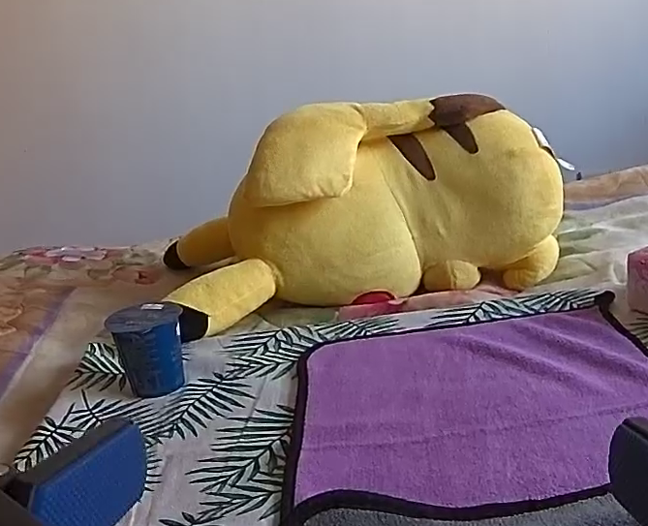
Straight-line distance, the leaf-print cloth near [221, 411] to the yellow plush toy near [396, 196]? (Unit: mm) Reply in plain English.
Taking depth into account, the leaf-print cloth near [221, 411] and the yellow plush toy near [396, 196] are 341 millimetres apart.
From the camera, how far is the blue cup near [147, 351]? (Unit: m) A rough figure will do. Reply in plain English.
The depth of the blue cup near [147, 351] is 0.59 metres.
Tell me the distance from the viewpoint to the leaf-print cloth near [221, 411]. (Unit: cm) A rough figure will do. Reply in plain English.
The camera sees the leaf-print cloth near [221, 411] at a depth of 57 centimetres.
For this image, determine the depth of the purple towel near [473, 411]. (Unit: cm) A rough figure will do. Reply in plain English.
The purple towel near [473, 411] is at a depth of 51 centimetres.
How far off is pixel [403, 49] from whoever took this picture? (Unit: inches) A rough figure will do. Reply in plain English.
Pixel [403, 49] lies at roughly 69 inches from the camera.
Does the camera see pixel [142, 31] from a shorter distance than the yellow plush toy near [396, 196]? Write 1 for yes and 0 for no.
0
